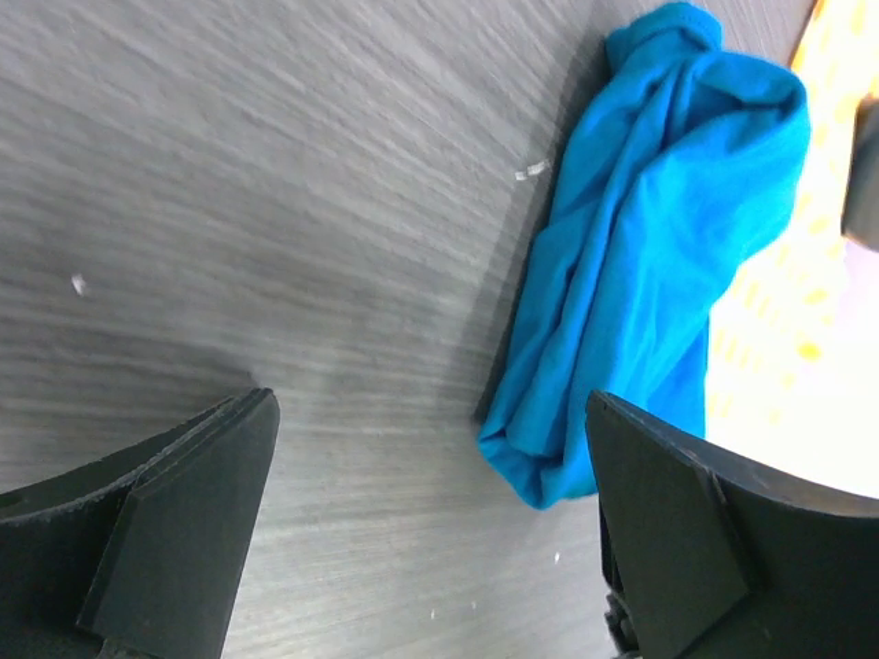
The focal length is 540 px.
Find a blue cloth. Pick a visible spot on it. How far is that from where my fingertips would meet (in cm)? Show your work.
Where the fingertips would meet: pixel (428, 398), depth: about 14.9 cm
Blue cloth: pixel (681, 165), depth: about 21.3 cm
Forward = object depth - fingertip depth = 21.3 - 14.9 = 6.4 cm
Right of the fingertips: about 9.9 cm
Down from the fingertips: about -8.5 cm
Total distance = sqrt(forward^2 + right^2 + down^2) = sqrt(6.4^2 + 9.9^2 + (-8.5)^2) = 14.5 cm
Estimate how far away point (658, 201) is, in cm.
21.3
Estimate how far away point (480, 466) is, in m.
0.241
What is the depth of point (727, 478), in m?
0.082
